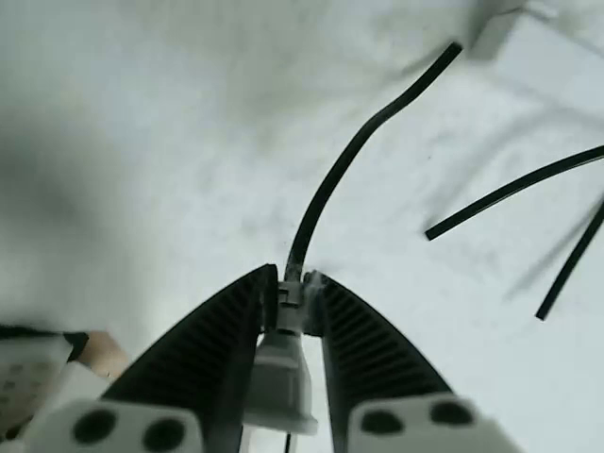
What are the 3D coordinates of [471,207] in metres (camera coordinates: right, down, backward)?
(0.086, -0.007, -0.211)

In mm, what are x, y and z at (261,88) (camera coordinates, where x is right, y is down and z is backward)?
(-15, -56, -181)

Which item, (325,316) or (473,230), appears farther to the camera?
(473,230)

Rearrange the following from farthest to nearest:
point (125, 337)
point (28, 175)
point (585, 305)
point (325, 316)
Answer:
1. point (585, 305)
2. point (125, 337)
3. point (28, 175)
4. point (325, 316)

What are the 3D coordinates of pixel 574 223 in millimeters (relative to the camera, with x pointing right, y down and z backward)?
(146, 1, -226)

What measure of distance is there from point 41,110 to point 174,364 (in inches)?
5.17

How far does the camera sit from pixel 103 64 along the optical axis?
16.8cm

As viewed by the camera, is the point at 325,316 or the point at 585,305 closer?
the point at 325,316

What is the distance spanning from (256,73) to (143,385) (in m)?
0.133

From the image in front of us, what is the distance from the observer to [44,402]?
19.1 cm

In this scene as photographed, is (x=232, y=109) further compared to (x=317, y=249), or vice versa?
(x=317, y=249)

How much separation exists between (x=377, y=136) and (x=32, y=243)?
158 millimetres

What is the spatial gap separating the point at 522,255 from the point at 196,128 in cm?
17.7

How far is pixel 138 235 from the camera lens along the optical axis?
0.191 m

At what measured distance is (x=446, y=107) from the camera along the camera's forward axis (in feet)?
0.645

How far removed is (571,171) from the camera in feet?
0.710

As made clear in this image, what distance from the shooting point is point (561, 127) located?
0.209 metres

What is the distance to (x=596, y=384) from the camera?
26.3 cm

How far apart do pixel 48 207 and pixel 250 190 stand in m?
0.085

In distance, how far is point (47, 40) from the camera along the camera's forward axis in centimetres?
16.3

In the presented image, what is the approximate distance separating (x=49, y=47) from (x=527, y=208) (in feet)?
0.742

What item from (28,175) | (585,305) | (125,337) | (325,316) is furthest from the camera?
(585,305)

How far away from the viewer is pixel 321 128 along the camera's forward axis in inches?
7.49
